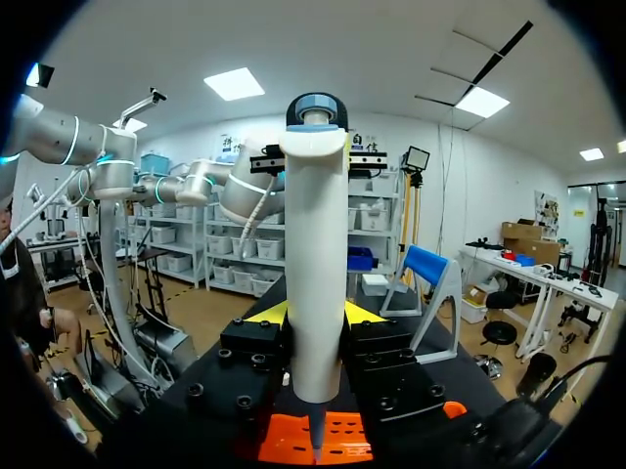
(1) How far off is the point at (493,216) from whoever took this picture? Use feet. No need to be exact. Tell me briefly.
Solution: 8 ft.
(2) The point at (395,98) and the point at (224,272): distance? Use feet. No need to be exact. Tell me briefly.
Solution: Estimated: 10 ft.
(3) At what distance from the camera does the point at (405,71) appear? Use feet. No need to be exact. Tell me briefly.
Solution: The depth is 5 ft.
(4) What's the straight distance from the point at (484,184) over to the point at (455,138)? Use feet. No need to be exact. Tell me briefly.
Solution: Estimated: 3 ft.
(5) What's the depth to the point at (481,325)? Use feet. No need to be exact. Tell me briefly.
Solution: Its depth is about 5 ft.
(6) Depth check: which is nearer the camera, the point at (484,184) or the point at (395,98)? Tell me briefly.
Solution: The point at (395,98) is nearer.
